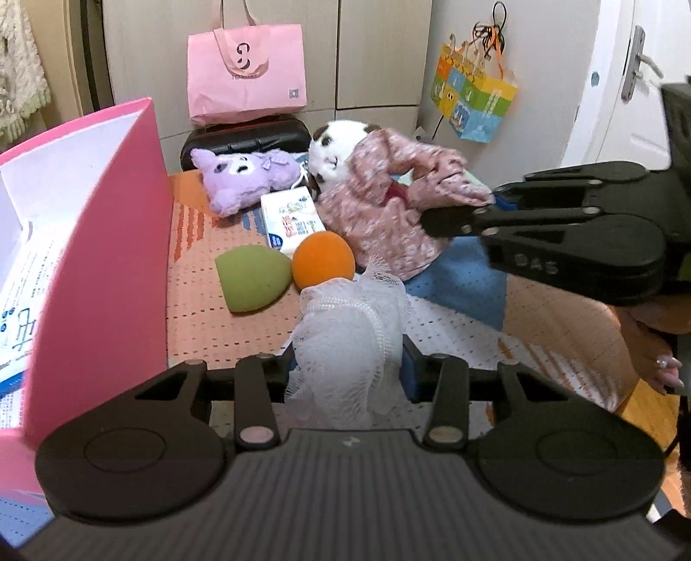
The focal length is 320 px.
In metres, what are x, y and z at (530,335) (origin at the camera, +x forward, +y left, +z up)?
(0.192, -0.123, -0.046)

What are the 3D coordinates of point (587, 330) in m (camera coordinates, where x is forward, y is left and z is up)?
(0.196, -0.185, -0.049)

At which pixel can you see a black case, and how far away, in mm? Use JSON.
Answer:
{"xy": [246, 138], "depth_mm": 732}

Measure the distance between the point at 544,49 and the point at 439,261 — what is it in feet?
2.30

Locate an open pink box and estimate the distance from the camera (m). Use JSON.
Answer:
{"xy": [108, 242], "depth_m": 0.108}

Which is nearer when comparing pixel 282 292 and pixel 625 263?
pixel 625 263

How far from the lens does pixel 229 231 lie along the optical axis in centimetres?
25.3

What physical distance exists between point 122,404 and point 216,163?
0.833 feet

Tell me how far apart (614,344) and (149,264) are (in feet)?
1.11

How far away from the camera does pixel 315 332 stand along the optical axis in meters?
0.12

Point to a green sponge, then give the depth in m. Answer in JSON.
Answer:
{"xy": [253, 276], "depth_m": 0.181}

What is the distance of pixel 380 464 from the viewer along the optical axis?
5.2 centimetres

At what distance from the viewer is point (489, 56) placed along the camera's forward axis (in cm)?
65.8

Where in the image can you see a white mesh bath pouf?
(350, 328)

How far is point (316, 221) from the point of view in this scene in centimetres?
23.2

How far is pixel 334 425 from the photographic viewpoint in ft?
0.35

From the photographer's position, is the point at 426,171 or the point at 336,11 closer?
the point at 426,171

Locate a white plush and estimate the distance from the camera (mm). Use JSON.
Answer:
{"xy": [335, 147], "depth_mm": 243}

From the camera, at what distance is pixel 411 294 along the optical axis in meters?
0.21

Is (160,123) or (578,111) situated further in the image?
(160,123)

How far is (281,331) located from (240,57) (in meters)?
0.78

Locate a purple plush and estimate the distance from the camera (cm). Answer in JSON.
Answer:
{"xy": [242, 177], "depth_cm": 25.5}

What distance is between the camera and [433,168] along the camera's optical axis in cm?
18.1
